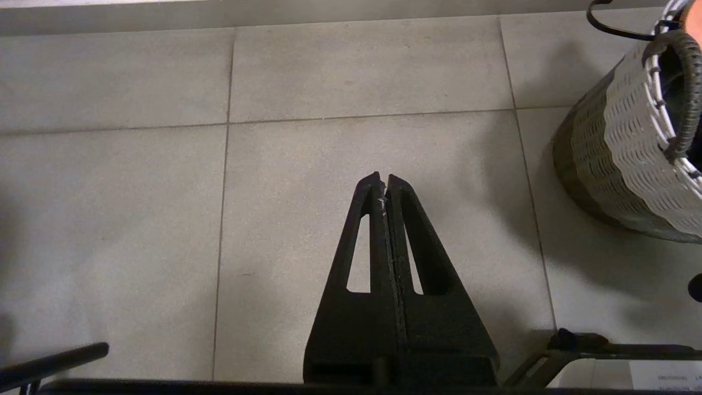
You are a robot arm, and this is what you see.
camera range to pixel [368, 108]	73 cm
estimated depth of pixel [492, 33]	76 cm
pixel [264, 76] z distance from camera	75 cm
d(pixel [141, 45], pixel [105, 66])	9 cm
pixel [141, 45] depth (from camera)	78 cm
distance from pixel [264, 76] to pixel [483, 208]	52 cm
